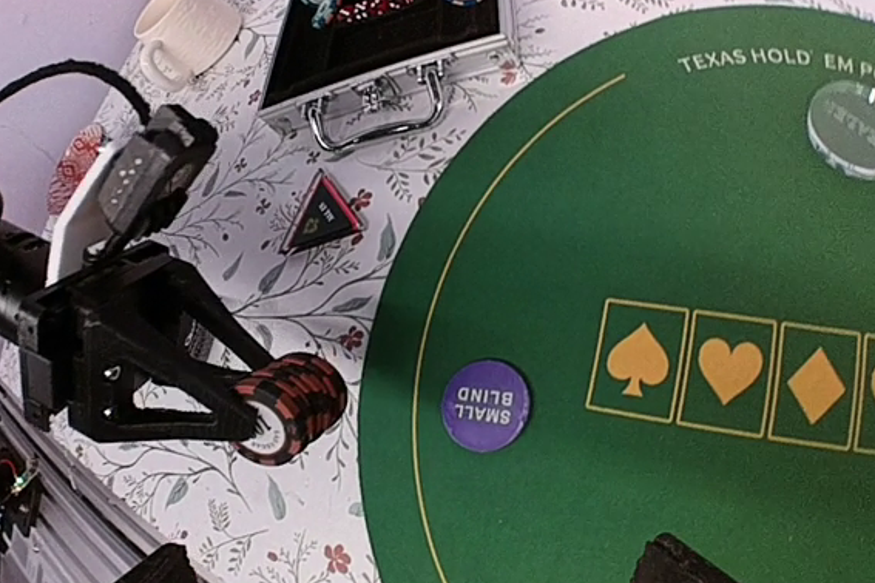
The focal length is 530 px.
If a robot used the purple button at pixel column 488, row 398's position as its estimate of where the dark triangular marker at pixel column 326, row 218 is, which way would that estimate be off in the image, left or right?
right
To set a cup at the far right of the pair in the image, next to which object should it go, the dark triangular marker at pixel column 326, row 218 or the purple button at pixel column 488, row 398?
the purple button
